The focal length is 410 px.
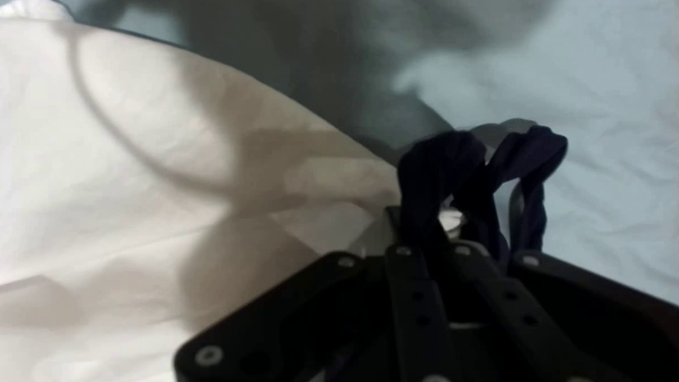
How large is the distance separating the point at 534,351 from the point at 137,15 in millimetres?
237

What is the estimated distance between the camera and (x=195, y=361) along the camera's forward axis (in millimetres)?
83

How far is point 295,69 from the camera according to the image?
0.24m

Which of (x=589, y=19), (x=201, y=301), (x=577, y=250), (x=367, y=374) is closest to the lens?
(x=367, y=374)

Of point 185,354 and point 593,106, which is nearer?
point 185,354

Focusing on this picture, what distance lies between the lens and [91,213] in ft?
0.70

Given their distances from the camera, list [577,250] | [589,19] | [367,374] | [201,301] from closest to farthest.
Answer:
[367,374]
[201,301]
[589,19]
[577,250]

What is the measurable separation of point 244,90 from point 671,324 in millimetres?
192

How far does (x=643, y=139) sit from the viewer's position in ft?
0.92

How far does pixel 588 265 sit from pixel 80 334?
0.31m

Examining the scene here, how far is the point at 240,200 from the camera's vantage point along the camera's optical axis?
0.700 feet

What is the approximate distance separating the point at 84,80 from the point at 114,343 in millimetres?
130

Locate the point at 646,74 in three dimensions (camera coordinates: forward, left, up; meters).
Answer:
(0.270, -0.200, 0.076)

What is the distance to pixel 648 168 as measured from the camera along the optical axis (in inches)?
11.27

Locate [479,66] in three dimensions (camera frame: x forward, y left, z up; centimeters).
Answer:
(25.0, -8.5, 7.5)

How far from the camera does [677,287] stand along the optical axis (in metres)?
0.32

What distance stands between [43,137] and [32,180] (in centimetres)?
2.3

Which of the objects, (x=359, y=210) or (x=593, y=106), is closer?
(x=359, y=210)

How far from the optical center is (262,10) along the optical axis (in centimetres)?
22.8

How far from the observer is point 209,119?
21.4 cm

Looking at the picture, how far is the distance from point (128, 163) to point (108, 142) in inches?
0.58

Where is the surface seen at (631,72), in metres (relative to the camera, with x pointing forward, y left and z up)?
(0.267, -0.188, 0.077)
